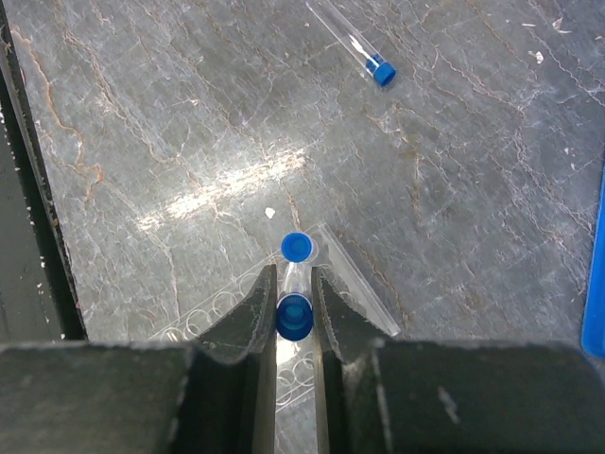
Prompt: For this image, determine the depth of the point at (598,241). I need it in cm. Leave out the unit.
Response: 21.6

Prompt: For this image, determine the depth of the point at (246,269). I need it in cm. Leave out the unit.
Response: 24.7

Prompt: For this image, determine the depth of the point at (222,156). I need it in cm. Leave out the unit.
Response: 25.8

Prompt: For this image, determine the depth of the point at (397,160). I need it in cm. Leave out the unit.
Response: 24.3

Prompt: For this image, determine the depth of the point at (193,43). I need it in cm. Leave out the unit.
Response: 26.9

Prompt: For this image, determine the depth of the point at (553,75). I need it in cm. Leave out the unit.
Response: 23.6

